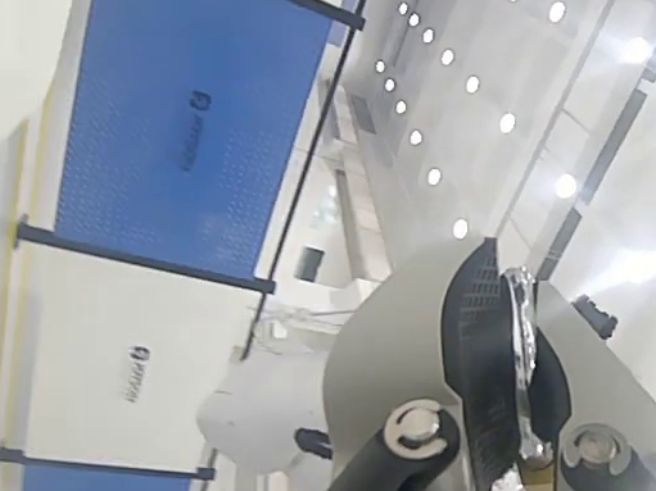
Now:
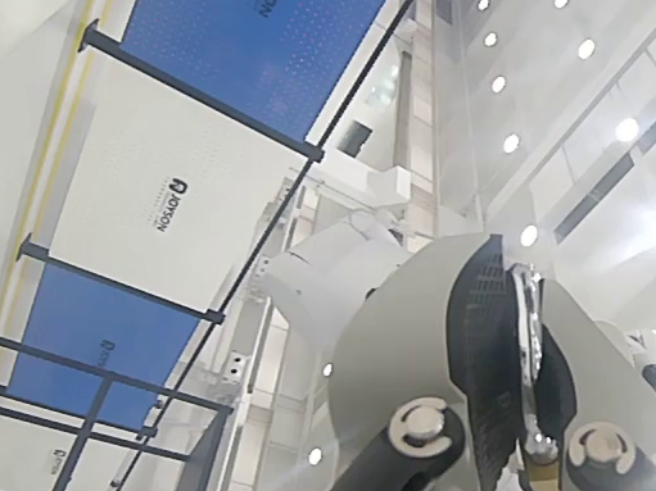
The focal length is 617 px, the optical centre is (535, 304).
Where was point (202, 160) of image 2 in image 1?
[159, 322]
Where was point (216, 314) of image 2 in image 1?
[206, 471]
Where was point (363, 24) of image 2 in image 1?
[285, 155]
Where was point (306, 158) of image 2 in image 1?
[259, 293]
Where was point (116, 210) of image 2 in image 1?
[85, 393]
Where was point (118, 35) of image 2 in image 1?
[50, 224]
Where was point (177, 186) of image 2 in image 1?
[139, 354]
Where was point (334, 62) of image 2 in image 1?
[266, 195]
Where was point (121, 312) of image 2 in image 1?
out of view
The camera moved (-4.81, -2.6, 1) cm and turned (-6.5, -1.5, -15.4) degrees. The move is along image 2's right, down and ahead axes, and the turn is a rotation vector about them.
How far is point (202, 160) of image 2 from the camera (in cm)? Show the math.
In image 1: (159, 322)
Lens distortion: too large to triangulate
Estimated depth ≈ 332.2 cm
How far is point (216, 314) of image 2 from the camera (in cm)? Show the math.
In image 1: (206, 471)
Lens distortion: too large to triangulate
Estimated depth ≈ 410.3 cm
